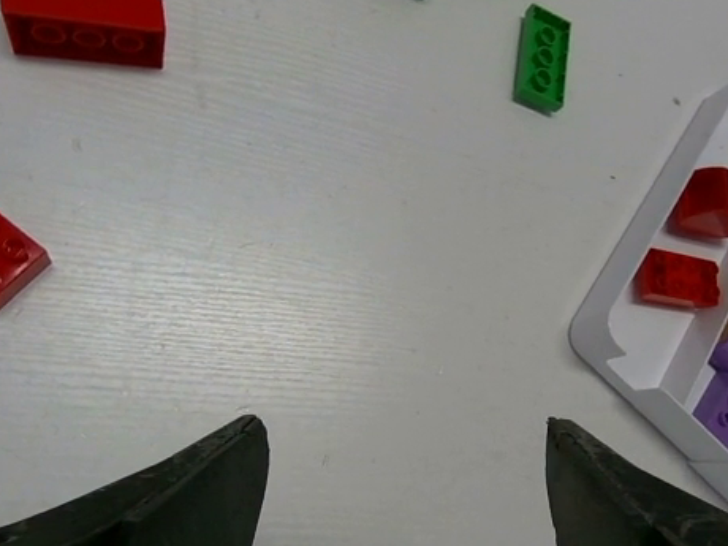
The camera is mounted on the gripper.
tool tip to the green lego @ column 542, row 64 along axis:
32.2 cm
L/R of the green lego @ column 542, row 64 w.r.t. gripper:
right
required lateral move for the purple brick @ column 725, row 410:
right
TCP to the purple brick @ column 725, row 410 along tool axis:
15.5 cm
